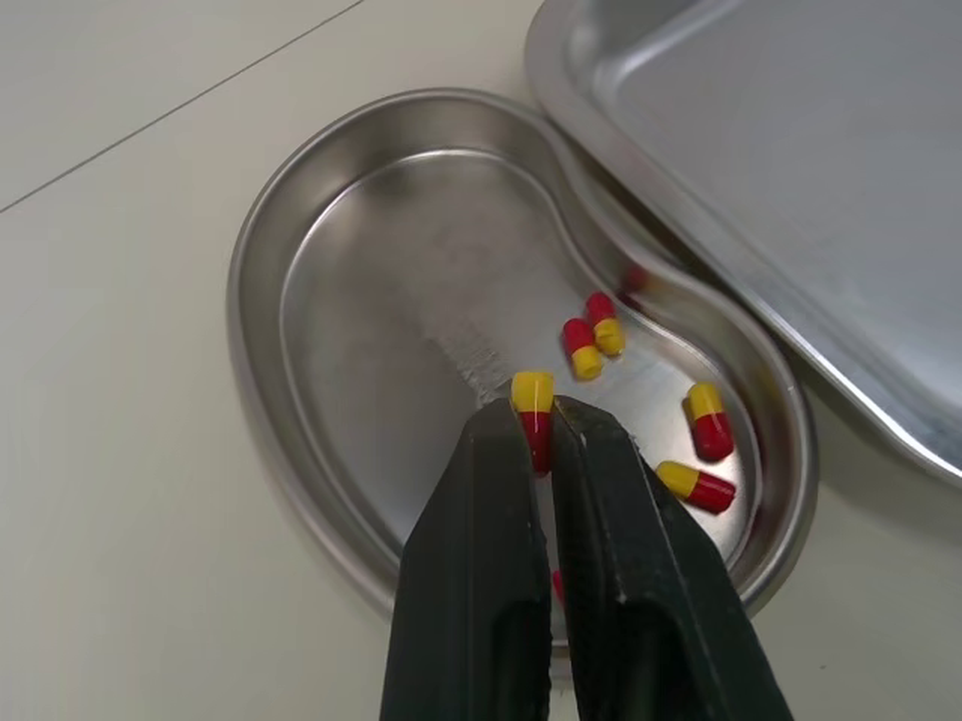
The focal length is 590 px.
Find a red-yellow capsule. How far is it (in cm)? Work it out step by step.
Location: (713, 436)
Endpoints: (701, 384), (718, 460)
Size in pixels = sqrt((718 - 701)^2 + (460 - 384)^2) = 78 px
Actual size ≈ 1.9 cm
Distance = focal length * actual size / size in pixels = 590 * 1.9 / 78 = 14.4 cm
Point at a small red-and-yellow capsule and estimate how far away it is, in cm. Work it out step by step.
Location: (576, 334)
Endpoints: (571, 320), (592, 377)
Size in pixels = sqrt((592 - 571)^2 + (377 - 320)^2) = 61 px
Actual size ≈ 1.7 cm
Distance = focal length * actual size / size in pixels = 590 * 1.7 / 61 = 16.4 cm
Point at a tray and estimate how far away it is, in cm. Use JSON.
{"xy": [418, 254], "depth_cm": 19.0}
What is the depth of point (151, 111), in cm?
24.7
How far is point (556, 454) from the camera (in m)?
0.09
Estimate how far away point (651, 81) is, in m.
0.21
